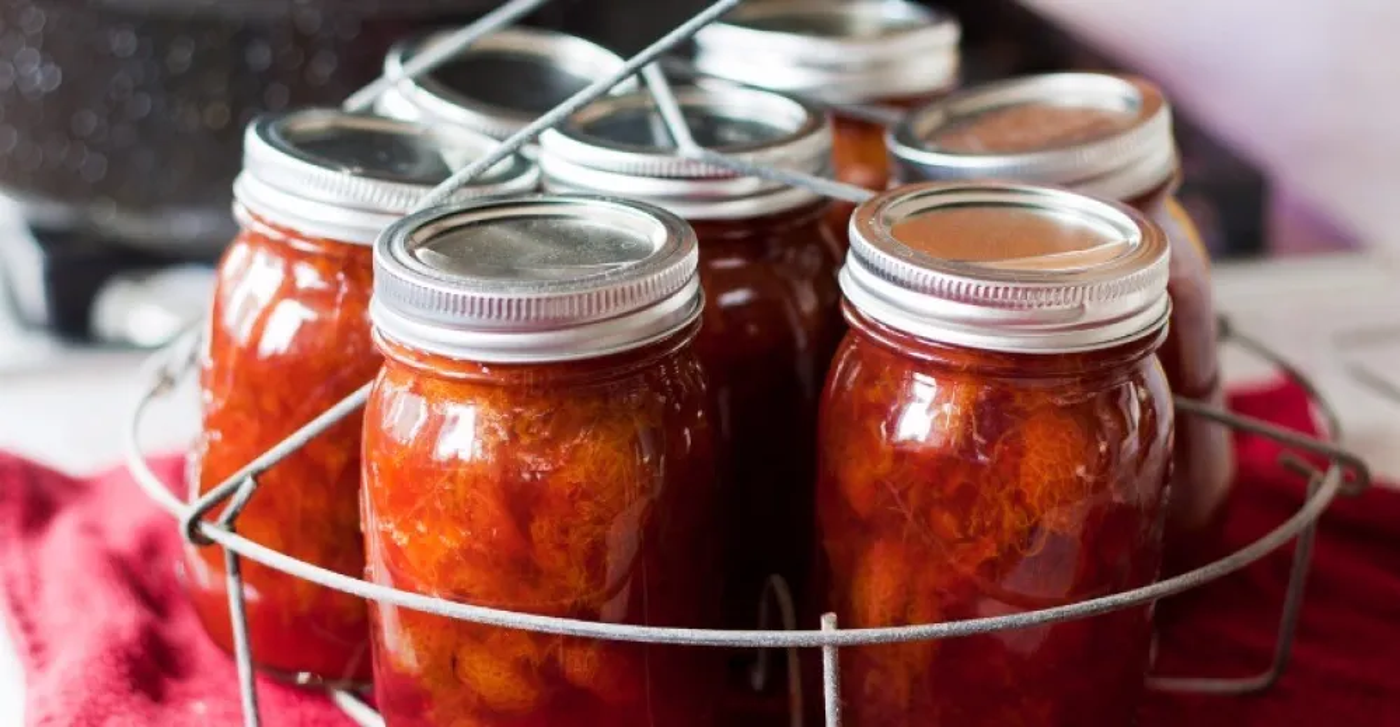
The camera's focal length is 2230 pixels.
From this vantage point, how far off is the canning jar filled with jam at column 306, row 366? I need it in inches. 21.2 in
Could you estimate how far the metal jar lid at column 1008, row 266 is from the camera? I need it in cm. 48.9 cm
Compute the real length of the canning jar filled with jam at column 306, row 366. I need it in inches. 5.4 in
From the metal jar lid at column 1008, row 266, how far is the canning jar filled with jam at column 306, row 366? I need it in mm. 172 mm
